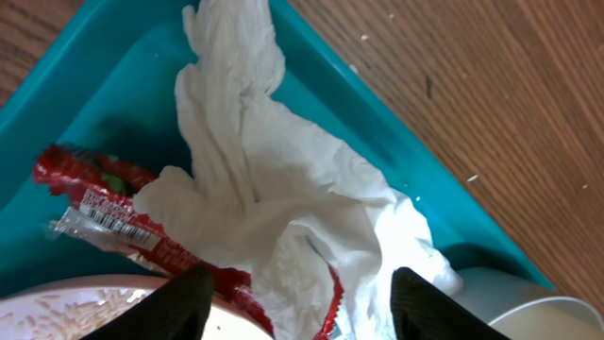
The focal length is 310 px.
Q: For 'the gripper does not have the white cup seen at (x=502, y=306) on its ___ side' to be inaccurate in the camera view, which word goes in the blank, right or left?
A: Right.
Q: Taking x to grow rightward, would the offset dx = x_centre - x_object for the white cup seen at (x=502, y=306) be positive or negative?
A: Negative.
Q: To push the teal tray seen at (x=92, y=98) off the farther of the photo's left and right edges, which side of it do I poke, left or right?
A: Left.
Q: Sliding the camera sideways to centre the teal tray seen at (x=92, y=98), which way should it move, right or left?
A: Left.
